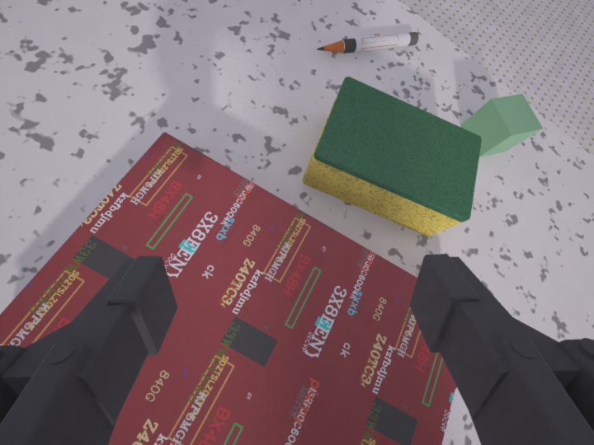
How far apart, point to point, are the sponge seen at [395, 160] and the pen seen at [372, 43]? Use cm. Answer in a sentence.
A straight line from the sponge seen at [395, 160] to the pen seen at [372, 43] would be 13 cm long.
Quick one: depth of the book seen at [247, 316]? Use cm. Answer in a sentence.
The z-distance from the camera to the book seen at [247, 316] is 14 cm.
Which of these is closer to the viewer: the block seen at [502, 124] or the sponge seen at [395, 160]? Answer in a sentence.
Of the sponge seen at [395, 160] and the block seen at [502, 124], the one nearer the lens is the sponge.
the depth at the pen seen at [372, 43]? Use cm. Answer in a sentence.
The distance from the camera to the pen seen at [372, 43] is 24 cm.
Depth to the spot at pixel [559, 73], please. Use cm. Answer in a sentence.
The distance between the lens and the spot at pixel [559, 73] is 139 cm.
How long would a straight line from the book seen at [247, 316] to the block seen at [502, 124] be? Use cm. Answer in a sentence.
The book seen at [247, 316] and the block seen at [502, 124] sit about 22 cm from each other.
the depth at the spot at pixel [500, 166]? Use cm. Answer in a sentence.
The range from the camera to the spot at pixel [500, 166] is 24 cm.
